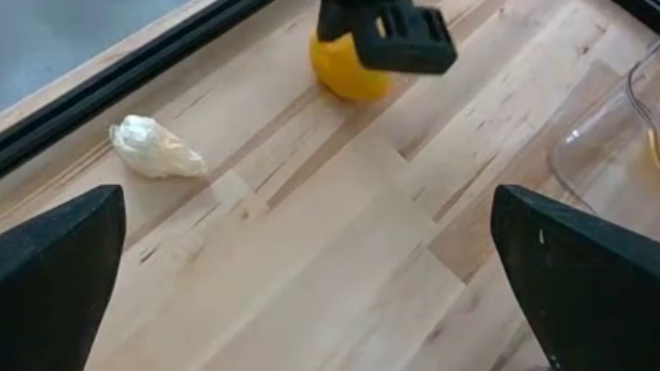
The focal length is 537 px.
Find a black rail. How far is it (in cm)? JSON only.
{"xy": [154, 58], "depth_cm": 41.8}
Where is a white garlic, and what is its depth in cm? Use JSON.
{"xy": [159, 150], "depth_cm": 36.3}
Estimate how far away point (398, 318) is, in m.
0.364
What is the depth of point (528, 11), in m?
0.533
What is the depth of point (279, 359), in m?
0.339
